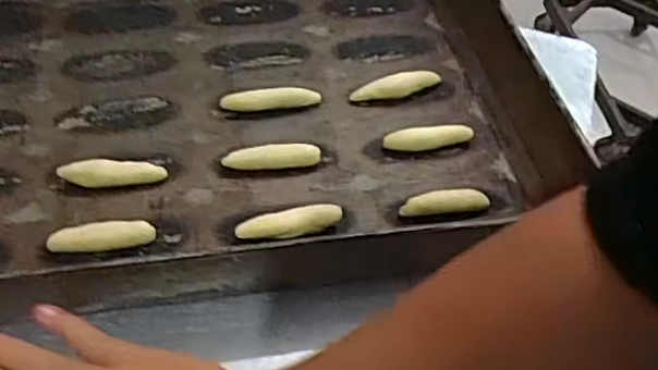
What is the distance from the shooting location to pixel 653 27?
1.97 m

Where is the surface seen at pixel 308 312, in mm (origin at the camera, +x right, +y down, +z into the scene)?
(-13, 80, 432)

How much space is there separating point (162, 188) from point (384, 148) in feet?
0.54

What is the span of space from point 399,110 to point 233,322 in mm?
227

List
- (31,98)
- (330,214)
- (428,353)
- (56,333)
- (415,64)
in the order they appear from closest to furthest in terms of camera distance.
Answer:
(428,353) < (56,333) < (330,214) < (31,98) < (415,64)

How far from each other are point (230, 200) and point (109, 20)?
23.3 cm

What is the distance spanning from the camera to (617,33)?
2048 mm

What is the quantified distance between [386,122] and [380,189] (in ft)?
0.22

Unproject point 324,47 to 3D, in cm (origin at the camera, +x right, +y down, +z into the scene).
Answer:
(-0.4, -12.1, 60.7)

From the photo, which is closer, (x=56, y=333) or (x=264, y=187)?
(x=56, y=333)

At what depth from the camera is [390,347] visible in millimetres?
320

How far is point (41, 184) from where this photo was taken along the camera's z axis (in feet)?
1.57

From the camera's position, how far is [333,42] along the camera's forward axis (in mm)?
612

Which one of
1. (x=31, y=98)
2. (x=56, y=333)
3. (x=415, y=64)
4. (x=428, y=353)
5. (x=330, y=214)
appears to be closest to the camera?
(x=428, y=353)

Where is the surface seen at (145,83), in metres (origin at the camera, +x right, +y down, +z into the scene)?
(-0.146, -0.081, 0.552)

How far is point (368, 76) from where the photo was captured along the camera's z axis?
1.876 ft

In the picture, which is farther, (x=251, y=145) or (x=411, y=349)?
(x=251, y=145)

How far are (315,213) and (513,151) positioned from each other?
0.17 meters

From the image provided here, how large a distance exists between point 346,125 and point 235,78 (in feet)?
0.33

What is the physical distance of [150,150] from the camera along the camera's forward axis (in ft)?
1.67

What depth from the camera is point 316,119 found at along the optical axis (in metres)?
0.54

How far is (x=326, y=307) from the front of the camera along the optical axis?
435 millimetres

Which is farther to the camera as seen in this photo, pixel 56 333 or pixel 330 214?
pixel 330 214
